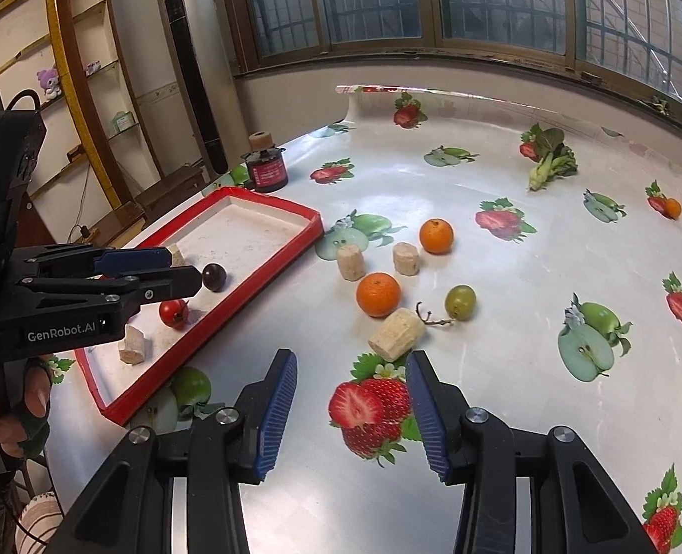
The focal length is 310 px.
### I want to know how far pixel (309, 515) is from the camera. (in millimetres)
149 mm

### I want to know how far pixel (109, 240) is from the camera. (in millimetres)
1415 mm

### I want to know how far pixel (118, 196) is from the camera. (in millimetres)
1649 mm

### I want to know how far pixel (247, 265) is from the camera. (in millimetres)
327 mm

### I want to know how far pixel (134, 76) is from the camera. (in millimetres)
1400 mm

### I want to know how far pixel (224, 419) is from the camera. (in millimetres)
76 mm

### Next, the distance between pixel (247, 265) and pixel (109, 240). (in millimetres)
1675 mm

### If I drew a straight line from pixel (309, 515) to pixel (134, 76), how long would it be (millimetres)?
2414 mm

